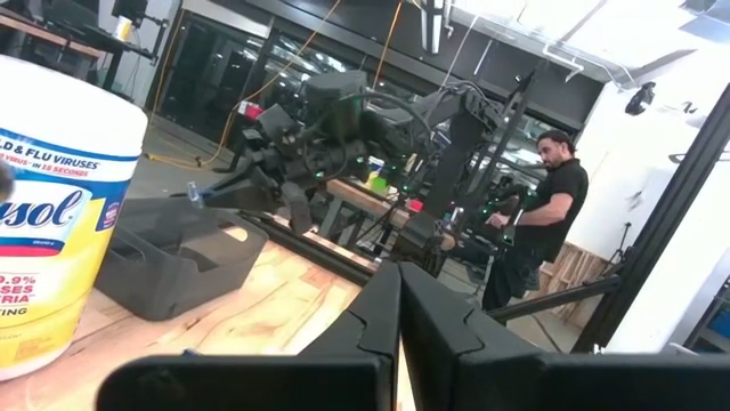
Q: Point (414, 276) is how far from point (672, 333)? I need it in centimeters.
A: Approximately 404.0 centimeters
Q: Point (337, 159) is how far from point (465, 120)? I need it in centimeters.
A: Approximately 31.6 centimeters
Q: Point (517, 41) is how far from point (165, 279)? I need it in centimeters.
A: Approximately 432.0 centimeters
Q: point (672, 333) or point (165, 279) nearer to camera
A: Point (165, 279)
Q: What distance is point (337, 159) from the camera at? I need it in centimeters.
A: Approximately 46.5 centimeters
